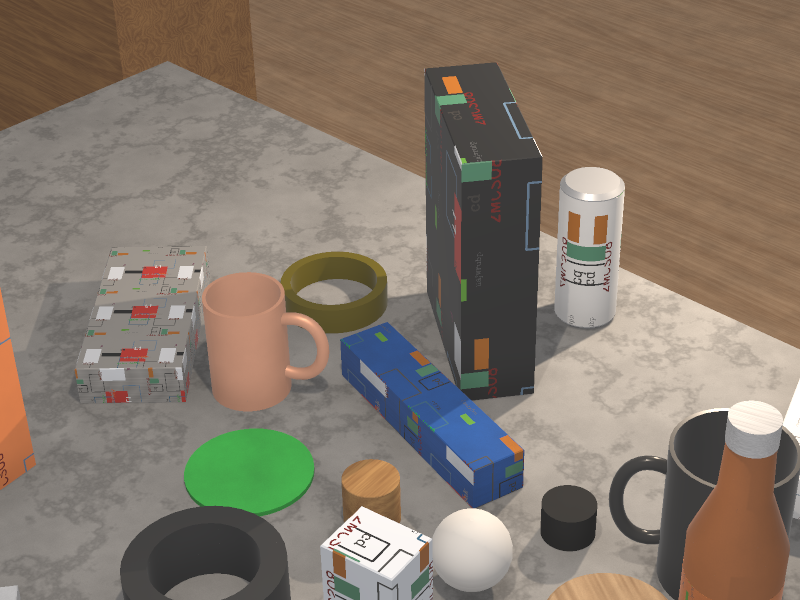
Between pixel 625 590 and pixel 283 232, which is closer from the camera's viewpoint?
pixel 625 590

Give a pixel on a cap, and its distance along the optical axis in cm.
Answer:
(568,518), 107.8 cm

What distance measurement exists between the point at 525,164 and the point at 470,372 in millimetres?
189

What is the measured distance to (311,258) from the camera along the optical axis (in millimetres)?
1371

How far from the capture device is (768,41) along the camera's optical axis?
346.4 centimetres

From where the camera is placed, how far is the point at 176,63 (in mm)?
2707

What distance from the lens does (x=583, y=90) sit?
3.281 meters

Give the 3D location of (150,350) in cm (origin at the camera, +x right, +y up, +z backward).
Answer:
(-20.3, -4.1, -124.1)

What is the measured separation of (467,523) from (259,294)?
0.992ft

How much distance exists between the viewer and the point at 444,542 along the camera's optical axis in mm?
1034

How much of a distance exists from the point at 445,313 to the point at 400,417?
117 millimetres

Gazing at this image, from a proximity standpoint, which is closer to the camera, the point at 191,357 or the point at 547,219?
the point at 191,357

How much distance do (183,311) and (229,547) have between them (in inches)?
11.17

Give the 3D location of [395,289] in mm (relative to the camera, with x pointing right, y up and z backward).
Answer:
(-4, 9, -1370)

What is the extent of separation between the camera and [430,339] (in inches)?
51.41

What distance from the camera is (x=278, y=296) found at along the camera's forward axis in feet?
4.009

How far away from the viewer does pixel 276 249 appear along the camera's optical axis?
1429 millimetres

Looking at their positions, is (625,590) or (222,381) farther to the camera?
(222,381)
